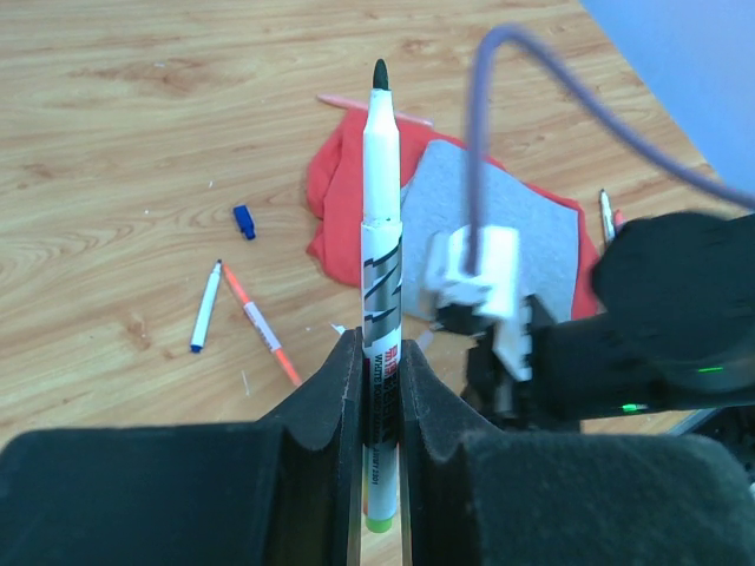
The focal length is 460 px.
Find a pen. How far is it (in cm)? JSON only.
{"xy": [381, 236], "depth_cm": 10.6}
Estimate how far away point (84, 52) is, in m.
0.474
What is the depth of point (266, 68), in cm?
52.8
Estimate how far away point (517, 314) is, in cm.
25.3
